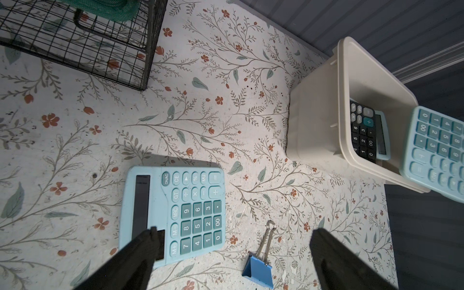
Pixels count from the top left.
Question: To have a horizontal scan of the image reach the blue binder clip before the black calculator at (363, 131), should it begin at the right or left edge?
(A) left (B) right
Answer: A

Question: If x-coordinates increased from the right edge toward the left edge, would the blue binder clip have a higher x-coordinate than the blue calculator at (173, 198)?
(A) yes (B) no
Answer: B

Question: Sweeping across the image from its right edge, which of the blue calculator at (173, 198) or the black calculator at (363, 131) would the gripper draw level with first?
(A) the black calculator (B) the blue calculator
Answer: A

